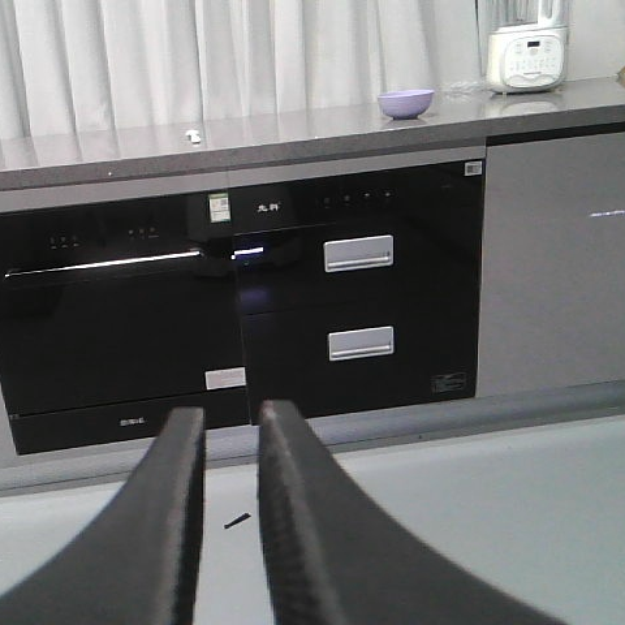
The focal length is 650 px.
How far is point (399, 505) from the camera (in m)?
1.50
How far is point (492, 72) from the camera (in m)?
1.84
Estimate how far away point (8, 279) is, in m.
1.46
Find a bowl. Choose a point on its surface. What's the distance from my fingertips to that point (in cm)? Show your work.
Where the fingertips would meet: at (228, 446), depth ≈ 12.0 cm
Bowl: at (405, 103), depth ≈ 150.5 cm
Forward = object depth − fingertip depth = 150.5 − 12.0 = 138.5 cm
Right of the fingertips ≈ 41.4 cm
Down from the fingertips ≈ -45.2 cm
Distance = √(forward² + right² + down²) = √(138.5² + 41.4² + (-45.2)²) = 151.5 cm
